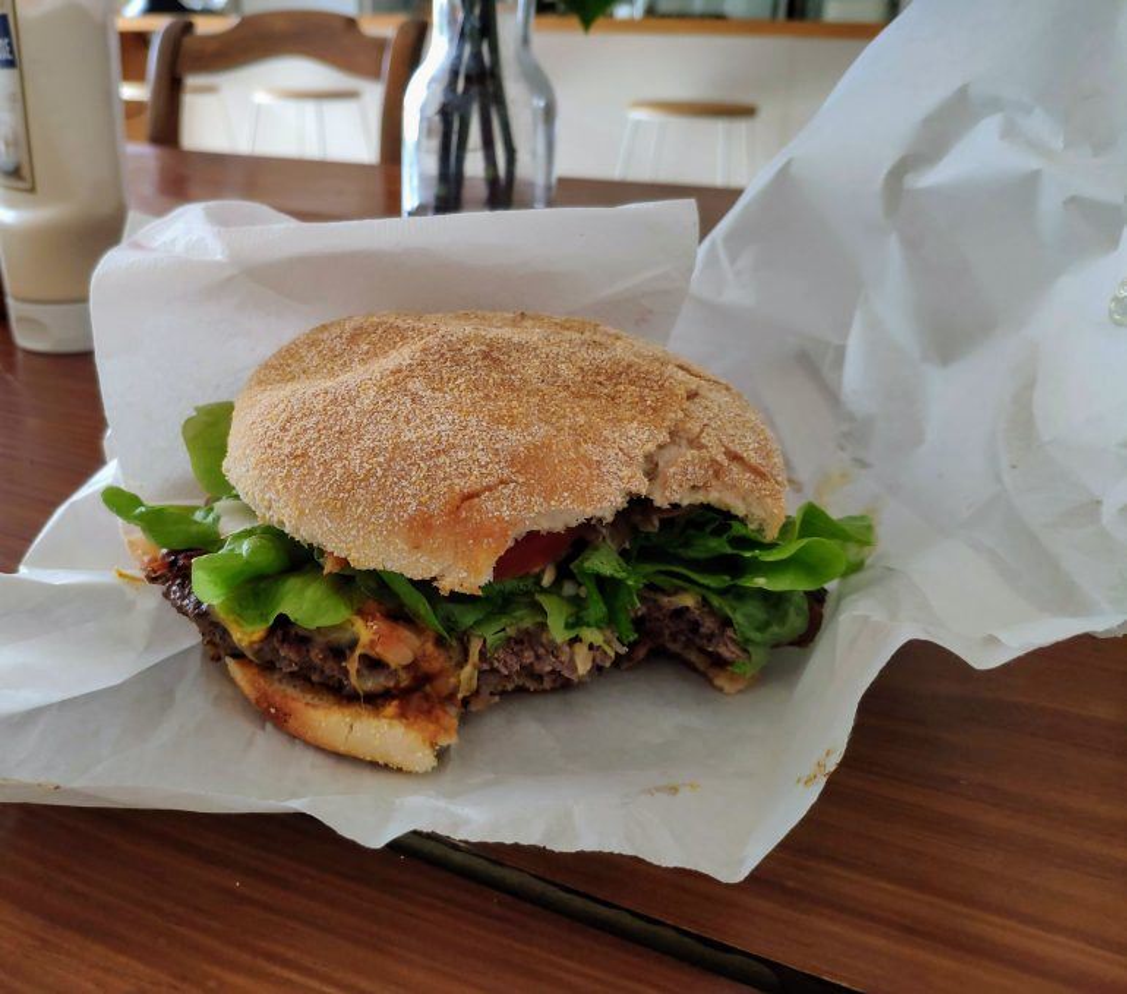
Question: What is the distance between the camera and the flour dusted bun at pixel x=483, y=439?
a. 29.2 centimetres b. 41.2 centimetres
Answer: a

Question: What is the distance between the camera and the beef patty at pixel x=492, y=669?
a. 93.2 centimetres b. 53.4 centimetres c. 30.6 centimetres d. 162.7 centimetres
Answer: c

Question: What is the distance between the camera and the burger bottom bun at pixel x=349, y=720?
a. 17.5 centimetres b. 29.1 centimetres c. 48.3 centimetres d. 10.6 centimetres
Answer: b

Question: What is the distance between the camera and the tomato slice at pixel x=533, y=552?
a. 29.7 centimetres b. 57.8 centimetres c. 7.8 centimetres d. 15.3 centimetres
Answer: a

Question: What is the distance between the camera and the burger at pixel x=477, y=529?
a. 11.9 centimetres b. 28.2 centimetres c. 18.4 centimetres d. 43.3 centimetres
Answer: b

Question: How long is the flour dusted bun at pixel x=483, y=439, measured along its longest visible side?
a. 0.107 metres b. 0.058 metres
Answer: a

